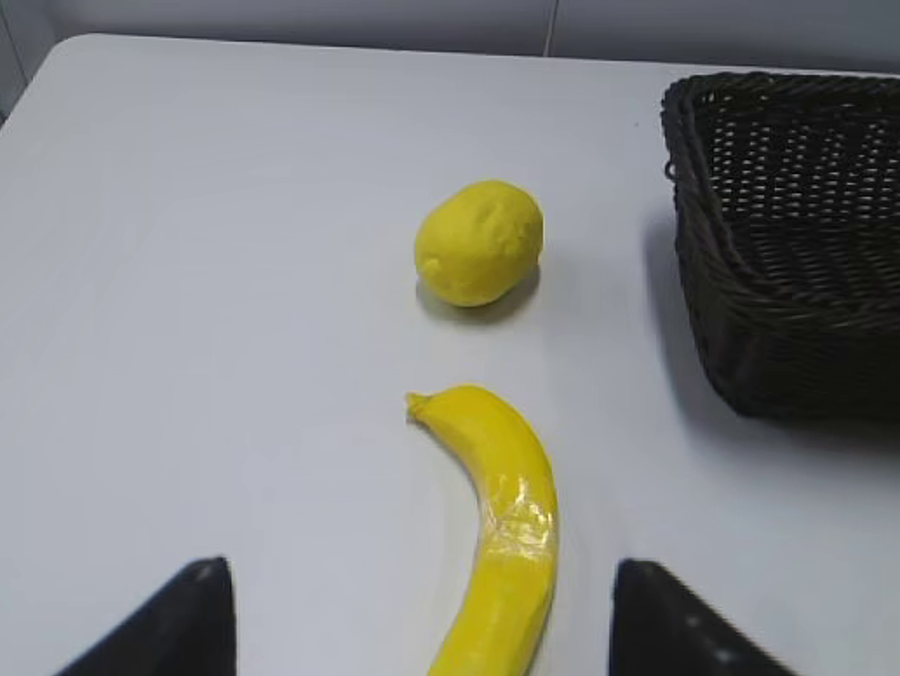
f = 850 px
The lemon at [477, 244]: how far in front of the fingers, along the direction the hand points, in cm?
about 33.7 centimeters
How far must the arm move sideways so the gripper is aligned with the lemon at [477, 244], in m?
0.034 meters to the right
